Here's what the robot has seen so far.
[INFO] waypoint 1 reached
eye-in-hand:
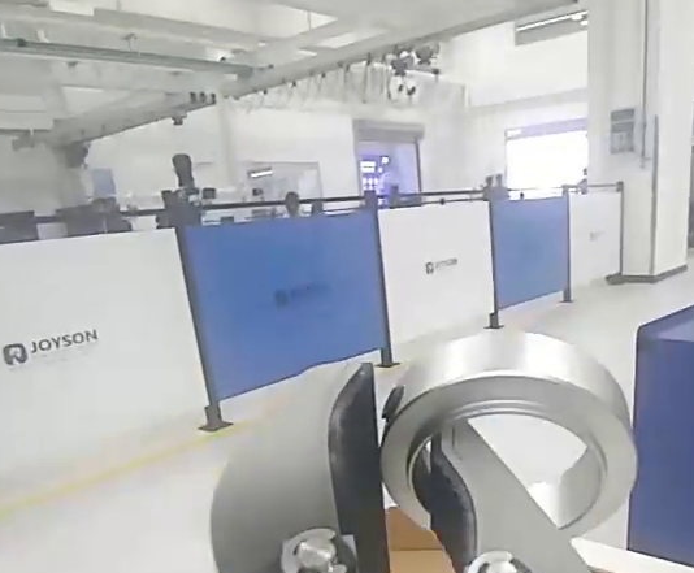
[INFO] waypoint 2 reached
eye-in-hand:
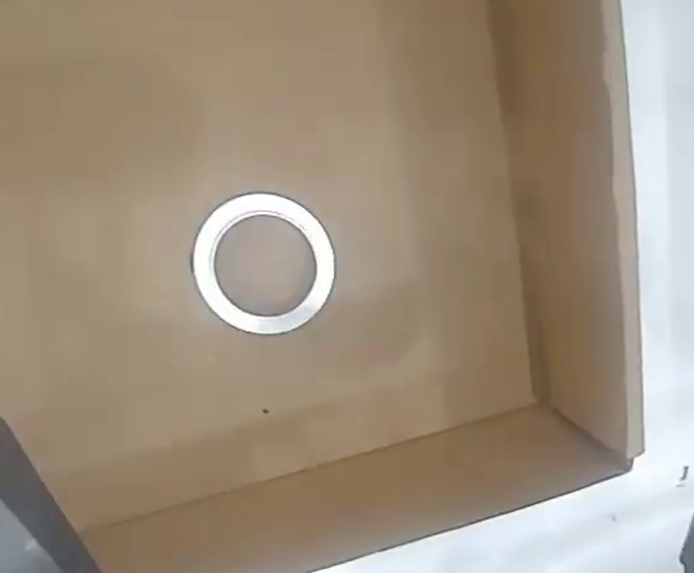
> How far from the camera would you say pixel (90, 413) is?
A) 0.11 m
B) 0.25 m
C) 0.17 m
B
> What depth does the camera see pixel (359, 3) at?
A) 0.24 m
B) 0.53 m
A
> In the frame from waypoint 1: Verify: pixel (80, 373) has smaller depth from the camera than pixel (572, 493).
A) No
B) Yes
A
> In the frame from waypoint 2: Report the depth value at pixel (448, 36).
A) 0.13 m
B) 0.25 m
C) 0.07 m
B
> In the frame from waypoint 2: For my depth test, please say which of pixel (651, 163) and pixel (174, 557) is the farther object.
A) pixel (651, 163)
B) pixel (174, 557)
A
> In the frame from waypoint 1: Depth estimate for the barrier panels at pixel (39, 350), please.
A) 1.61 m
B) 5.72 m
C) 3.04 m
C
